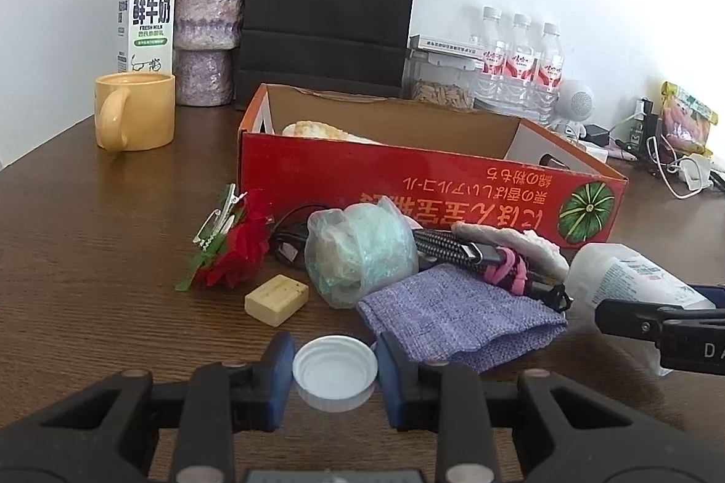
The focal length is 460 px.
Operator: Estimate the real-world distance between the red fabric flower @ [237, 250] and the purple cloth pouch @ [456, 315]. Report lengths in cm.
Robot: 11.7 centimetres.
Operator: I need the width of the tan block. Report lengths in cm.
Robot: 3.4 centimetres.
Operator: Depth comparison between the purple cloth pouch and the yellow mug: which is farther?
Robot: The yellow mug.
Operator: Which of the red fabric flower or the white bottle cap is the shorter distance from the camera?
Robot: The white bottle cap.
